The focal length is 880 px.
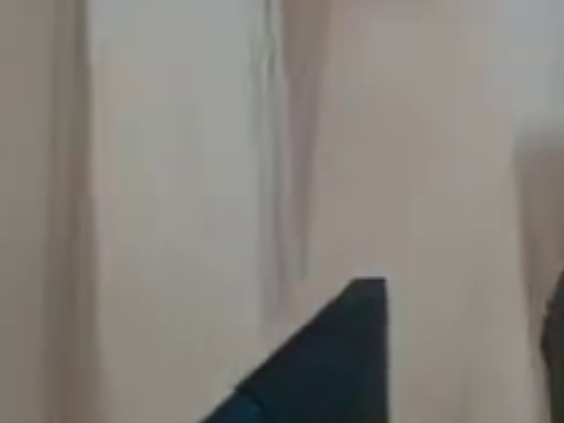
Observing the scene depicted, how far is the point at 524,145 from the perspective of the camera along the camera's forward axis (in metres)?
0.155

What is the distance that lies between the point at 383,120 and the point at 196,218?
43 millimetres

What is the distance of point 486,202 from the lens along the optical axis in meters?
0.158

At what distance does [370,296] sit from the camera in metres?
0.096

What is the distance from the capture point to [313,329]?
86mm

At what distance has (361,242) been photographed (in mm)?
166

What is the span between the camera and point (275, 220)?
6.82 inches

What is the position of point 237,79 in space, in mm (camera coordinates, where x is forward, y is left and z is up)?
(178, 8, 26)

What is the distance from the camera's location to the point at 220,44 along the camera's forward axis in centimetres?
17.9

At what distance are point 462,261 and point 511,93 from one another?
0.105 ft

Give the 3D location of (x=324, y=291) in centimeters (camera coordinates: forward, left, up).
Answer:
(16.9, -0.9, -1.5)

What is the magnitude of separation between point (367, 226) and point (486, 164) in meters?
0.025

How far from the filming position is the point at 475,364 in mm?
157

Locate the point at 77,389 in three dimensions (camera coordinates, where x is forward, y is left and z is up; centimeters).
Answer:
(18.8, 4.1, -3.6)

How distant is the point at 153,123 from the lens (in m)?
0.184
